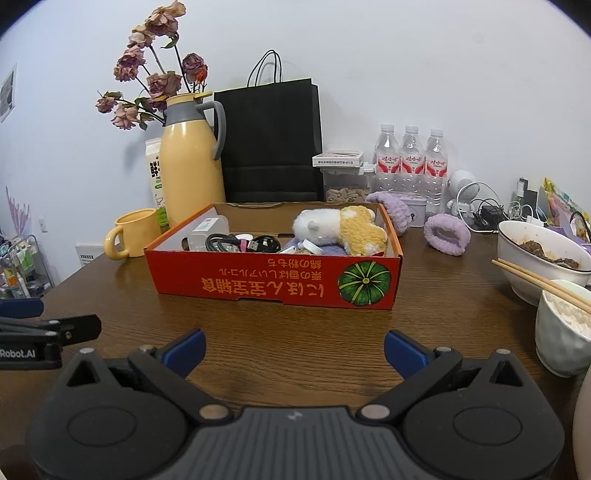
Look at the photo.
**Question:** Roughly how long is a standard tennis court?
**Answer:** A standard tennis court is about 23.8 metres long, or 78 feet.

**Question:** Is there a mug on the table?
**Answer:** Yes, there is a yellow mug on the left side of the table.

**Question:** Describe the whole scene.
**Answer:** A dark wooden table stands against a pale wall, with an open red box holding a plush toy and some cables near the middle. Behind and around it are a yellow jug with flowers, a yellow mug, a black paper bag, clear bottles and some fluffy purple items. White bowls and chopsticks are on the right, and black gripper parts with blue tips fill the foreground.

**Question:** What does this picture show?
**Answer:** It shows a dark wooden table with various household items on it, seen from behind a black robotic gripper.

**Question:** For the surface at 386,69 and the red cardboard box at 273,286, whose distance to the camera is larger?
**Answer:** The surface at 386,69 is more distant.

